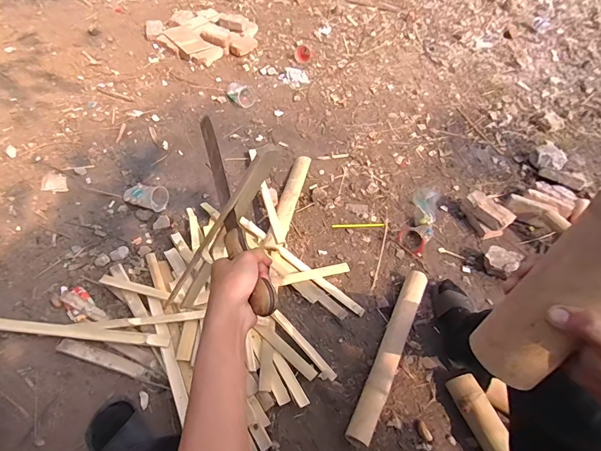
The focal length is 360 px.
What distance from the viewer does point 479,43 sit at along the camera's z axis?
2.453 m

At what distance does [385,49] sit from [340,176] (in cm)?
124.6

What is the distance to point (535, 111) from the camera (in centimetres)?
202.5

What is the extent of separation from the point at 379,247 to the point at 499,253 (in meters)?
0.403

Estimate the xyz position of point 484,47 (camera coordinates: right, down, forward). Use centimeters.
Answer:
(116.9, -112.8, 239.6)

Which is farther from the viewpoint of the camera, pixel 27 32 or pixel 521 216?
pixel 27 32

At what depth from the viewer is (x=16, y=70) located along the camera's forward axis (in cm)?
174.5

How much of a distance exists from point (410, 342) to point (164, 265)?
0.794 m

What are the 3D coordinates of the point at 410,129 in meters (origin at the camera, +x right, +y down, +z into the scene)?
(0.534, -0.465, 1.796)

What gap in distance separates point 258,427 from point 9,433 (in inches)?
23.20

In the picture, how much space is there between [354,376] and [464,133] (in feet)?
4.480

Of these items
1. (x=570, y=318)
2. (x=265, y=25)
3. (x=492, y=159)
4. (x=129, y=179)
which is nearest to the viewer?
(x=570, y=318)

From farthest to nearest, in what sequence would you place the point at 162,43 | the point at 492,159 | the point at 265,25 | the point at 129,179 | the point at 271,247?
the point at 265,25
the point at 162,43
the point at 492,159
the point at 129,179
the point at 271,247

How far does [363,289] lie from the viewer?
3.838 feet

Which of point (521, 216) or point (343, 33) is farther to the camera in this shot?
point (343, 33)

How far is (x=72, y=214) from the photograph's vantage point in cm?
122.4

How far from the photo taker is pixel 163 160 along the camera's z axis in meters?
1.445

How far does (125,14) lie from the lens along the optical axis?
2189mm

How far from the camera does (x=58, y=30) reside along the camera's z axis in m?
2.018

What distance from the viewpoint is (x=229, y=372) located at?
1.203 ft

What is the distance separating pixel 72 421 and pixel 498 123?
6.997ft

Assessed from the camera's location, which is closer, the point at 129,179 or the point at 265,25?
the point at 129,179

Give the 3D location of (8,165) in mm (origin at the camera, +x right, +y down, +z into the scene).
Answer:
(-1127, -231, 1333)
